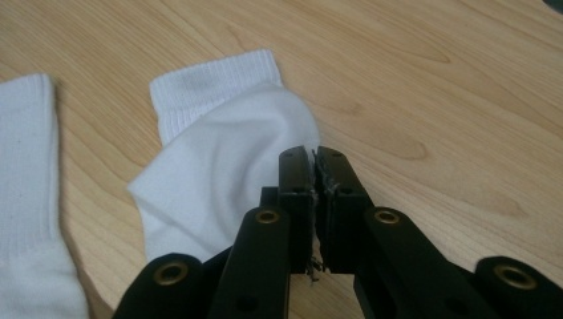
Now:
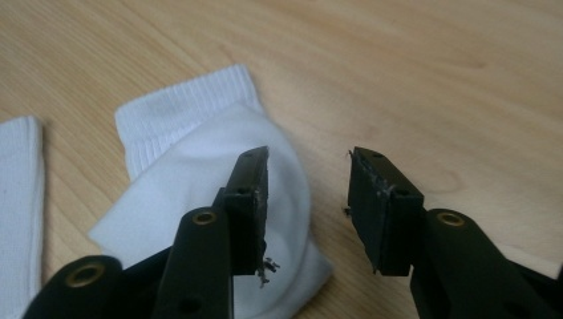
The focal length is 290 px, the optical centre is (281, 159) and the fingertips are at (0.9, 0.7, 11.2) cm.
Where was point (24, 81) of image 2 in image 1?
[32, 42]
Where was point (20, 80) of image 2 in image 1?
[28, 41]
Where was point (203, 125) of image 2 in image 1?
[232, 100]
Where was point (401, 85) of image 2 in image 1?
[383, 72]
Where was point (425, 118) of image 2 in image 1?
[402, 100]
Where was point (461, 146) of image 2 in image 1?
[429, 123]
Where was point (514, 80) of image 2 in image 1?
[473, 74]
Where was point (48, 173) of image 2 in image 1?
[61, 128]
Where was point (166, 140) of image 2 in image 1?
[196, 111]
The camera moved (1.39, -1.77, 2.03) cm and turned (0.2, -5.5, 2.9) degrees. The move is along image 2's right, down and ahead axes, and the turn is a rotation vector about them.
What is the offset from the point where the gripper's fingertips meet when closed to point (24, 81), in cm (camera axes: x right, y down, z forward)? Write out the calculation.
In image 1: (32, 42)
Lens distortion: small
Without the rotation = (32, 42) rotated by (-0.2, 5.5, -2.9) degrees = (72, 63)
Parallax in x = 72 - 24 = 48 px
Pixels from centre = 72 - 281 = -209 px
Depth = (focal length * move right - pixels from centre * move ahead) / parallax = (290 * 1.39 - (-209) * 2.03) / 48 = (403.1 - (-424.27)) / 48 = 827.37 / 48 = 17.2 cm
Right of the camera ≈ -15.4 cm
Down from the camera ≈ -4.6 cm
From the fingertips = (right, down, depth) - fingertips = (-15.4, -4.6, 17.2) - (0.9, 0.7, 11.2) = (-16.3, -5.3, 6.0) cm
Between the fingers? no
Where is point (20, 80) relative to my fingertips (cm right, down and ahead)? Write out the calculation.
In image 1: (28, 41)
Lens distortion: small
Without the rotation = (28, 41) rotated by (-0.2, 5.5, -2.9) degrees = (69, 62)
Parallax in x = 69 - 20 = 49 px
Pixels from centre = 69 - 281 = -212 px
Depth = (focal length * move right - pixels from centre * move ahead) / parallax = (290 * 1.39 - (-212) * 2.03) / 49 = (403.1 - (-430.36)) / 49 = 833.46 / 49 = 17.0 cm
Right of the camera = (x - centre x) * depth / focal length = (20 - 281) * 17.0 / 290 = -15.3 cm
Down from the camera = (y - centre y) * depth / focal length = (80 - 159) * 17.0 / 290 = -4.6 cm
From the fingertips = (right, down, depth) - fingertips = (-15.3, -4.6, 17.0) - (0.9, 0.7, 11.2) = (-16.2, -5.3, 5.8) cm
Between the fingers? no
